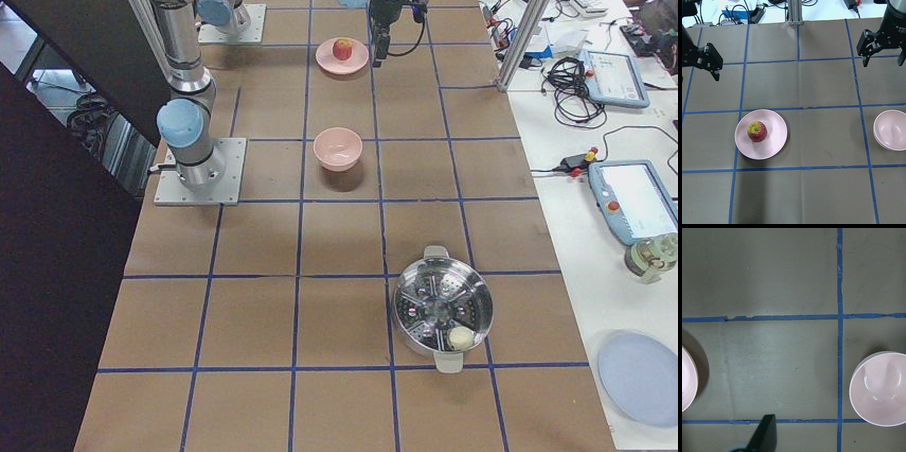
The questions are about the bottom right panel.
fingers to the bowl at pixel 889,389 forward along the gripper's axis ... 299 mm
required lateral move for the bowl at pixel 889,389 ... Right
